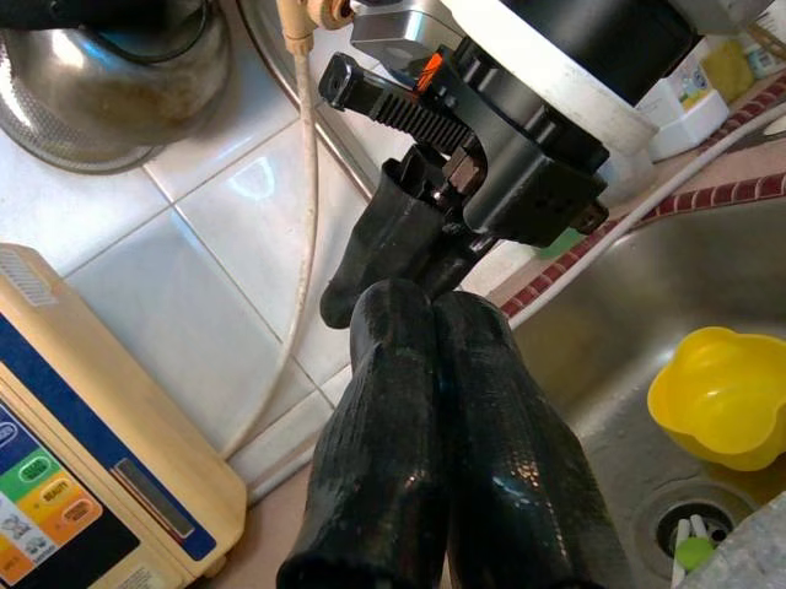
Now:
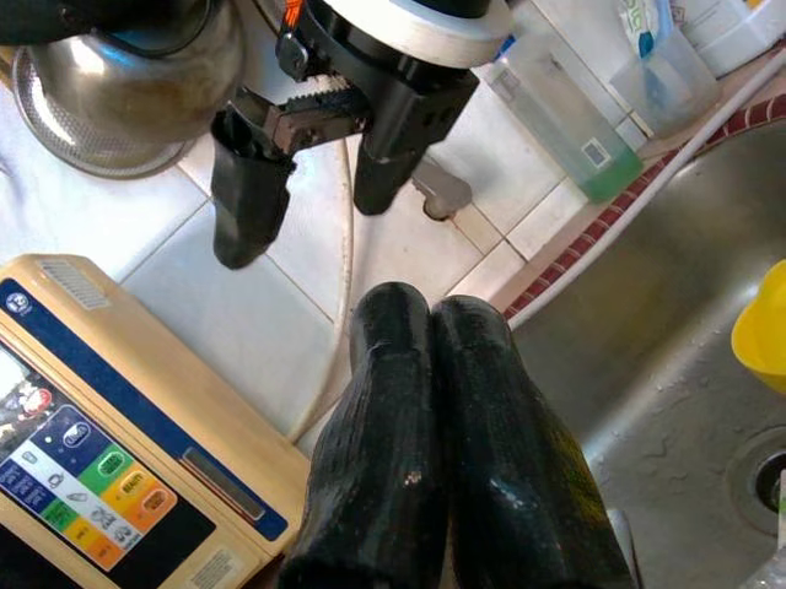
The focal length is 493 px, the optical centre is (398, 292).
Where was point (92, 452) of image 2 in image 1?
[15, 455]
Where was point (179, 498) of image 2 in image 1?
[105, 510]
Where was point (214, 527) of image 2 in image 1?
[137, 542]
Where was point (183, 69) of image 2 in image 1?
[167, 78]
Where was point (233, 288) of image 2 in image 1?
[185, 297]
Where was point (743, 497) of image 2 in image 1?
[646, 542]
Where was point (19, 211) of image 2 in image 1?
out of view
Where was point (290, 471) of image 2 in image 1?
[222, 489]
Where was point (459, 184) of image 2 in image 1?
hidden
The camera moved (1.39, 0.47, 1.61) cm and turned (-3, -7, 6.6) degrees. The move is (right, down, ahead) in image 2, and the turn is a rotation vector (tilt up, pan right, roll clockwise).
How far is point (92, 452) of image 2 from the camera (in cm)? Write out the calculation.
Match in image 1: (15, 455)
Lens distortion: small
With the camera's turn undone = (15, 455) rotated by (3, 7, -6.6) degrees = (126, 451)
Parallax in x = 126 - 92 = 34 px
Pixels from centre = 126 - 398 = -272 px
Depth = (focal length × move right - pixels from centre × move ahead) / parallax = (493 × 1.39 - (-272) × 1.61) / 34 = (685.27 - (-437.92)) / 34 = 1123.19 / 34 = 33.0 cm
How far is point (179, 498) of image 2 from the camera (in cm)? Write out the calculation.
Match in image 1: (105, 510)
Lens distortion: small
With the camera's turn undone = (105, 510) rotated by (3, 7, -6.6) degrees = (209, 495)
Parallax in x = 209 - 179 = 30 px
Pixels from centre = 209 - 398 = -189 px
Depth = (focal length × move right - pixels from centre × move ahead) / parallax = (493 × 1.39 - (-189) × 1.61) / 30 = (685.27 - (-304.29)) / 30 = 989.56 / 30 = 33.0 cm
